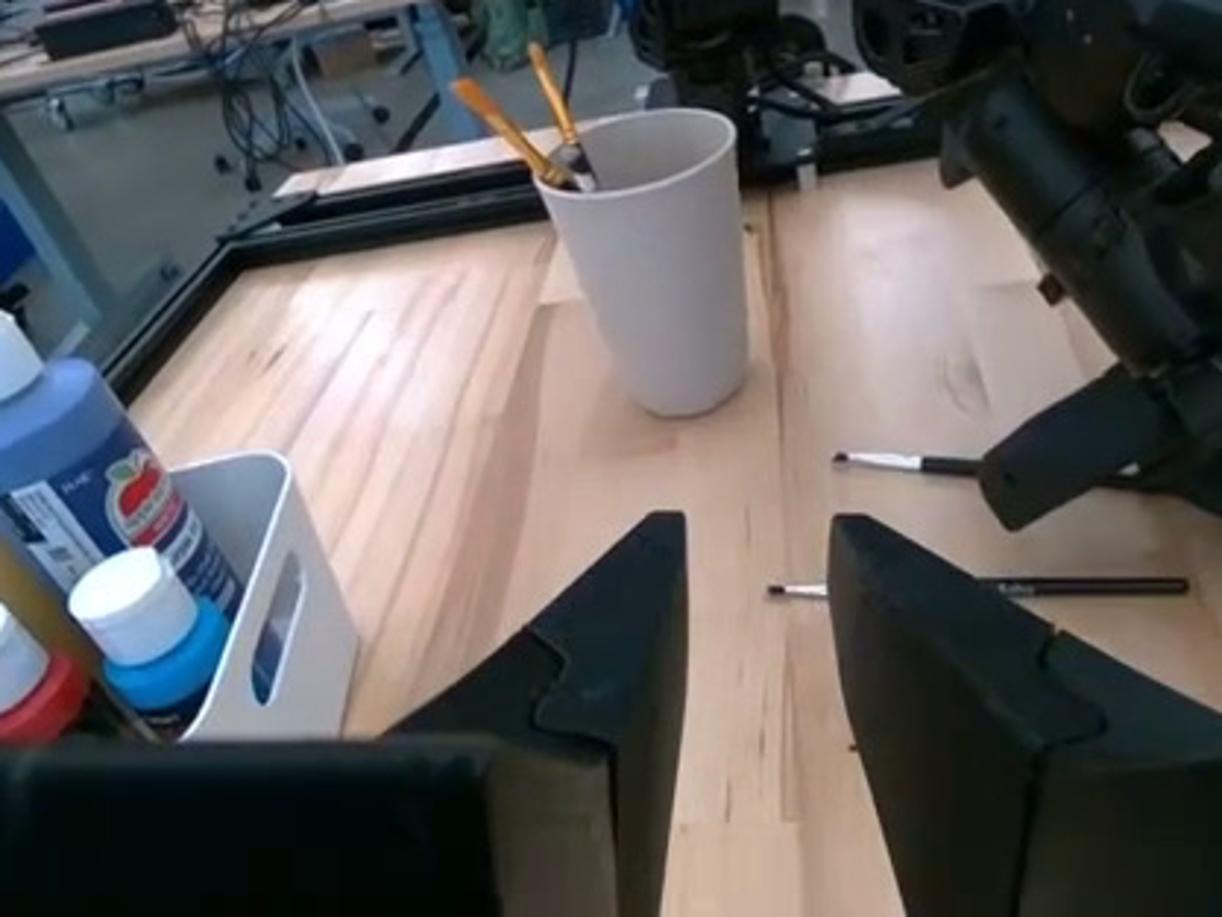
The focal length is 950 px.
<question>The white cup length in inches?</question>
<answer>5.3</answer>
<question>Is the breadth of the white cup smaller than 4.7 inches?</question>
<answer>Yes</answer>
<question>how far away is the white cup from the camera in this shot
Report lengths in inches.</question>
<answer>14.4</answer>
